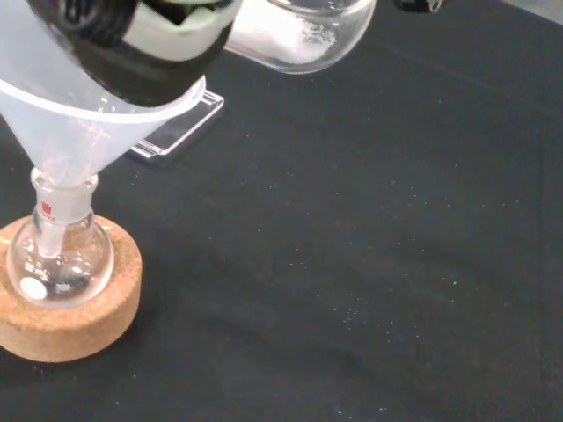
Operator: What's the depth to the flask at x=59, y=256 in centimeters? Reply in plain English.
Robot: The depth of the flask at x=59, y=256 is 25.1 centimeters.
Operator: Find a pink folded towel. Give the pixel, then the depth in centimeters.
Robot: I can't spot any pink folded towel.
